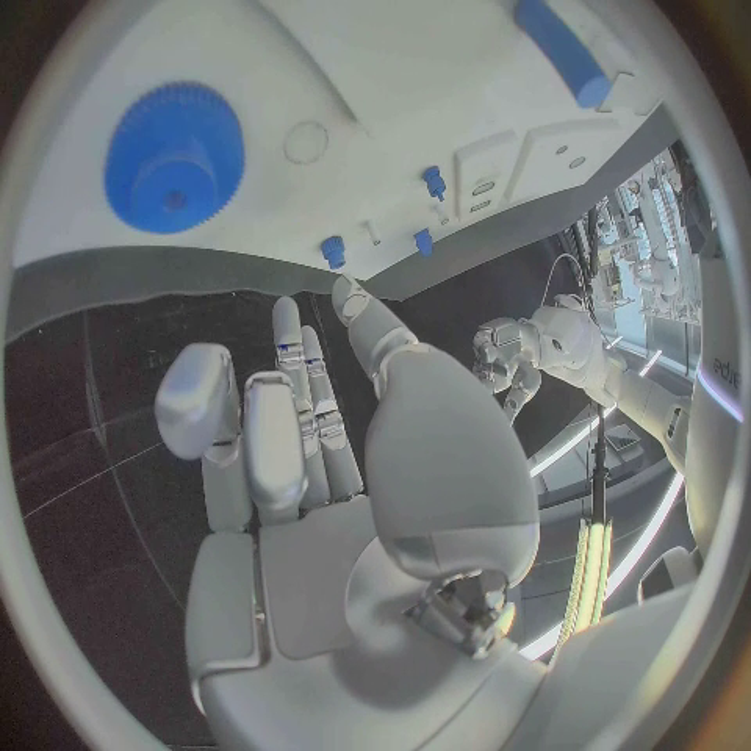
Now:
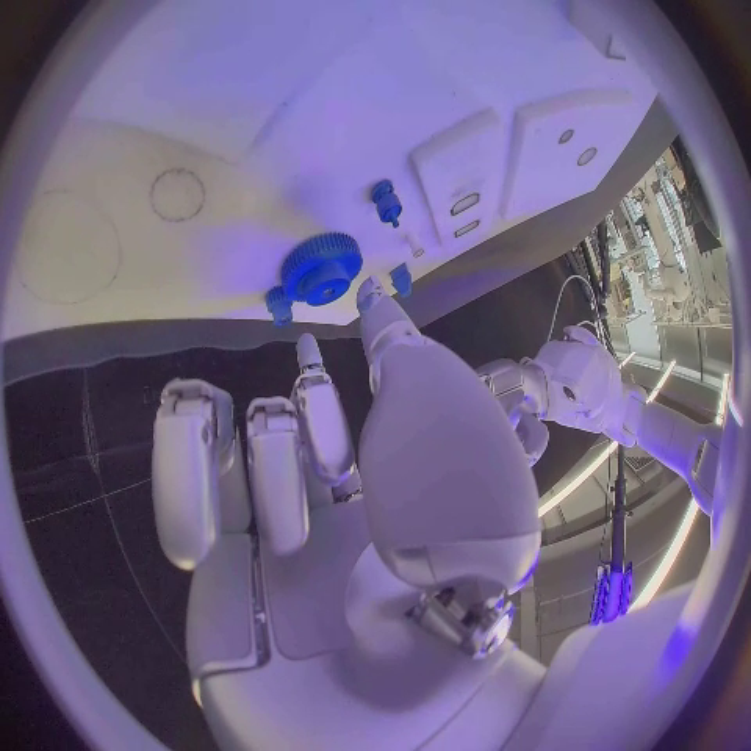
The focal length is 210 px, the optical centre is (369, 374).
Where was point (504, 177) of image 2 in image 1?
[513, 172]
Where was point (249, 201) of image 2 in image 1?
[346, 165]
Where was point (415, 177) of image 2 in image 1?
[453, 167]
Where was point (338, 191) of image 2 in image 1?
[403, 170]
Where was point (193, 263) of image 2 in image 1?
[283, 205]
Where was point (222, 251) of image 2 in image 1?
[310, 199]
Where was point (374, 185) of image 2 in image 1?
[426, 169]
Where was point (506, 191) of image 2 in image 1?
[513, 181]
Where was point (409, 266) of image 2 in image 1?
[430, 231]
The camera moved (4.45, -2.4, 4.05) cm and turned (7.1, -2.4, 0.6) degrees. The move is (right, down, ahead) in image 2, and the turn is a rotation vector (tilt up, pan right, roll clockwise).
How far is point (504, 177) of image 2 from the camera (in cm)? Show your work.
Same point in image 1: (513, 172)
Lens distortion: too large to triangulate
Estimated depth ≈ 10.9 cm
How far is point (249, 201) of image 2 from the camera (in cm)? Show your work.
Same point in image 1: (346, 165)
Lens distortion: too large to triangulate
Estimated depth ≈ 7.4 cm
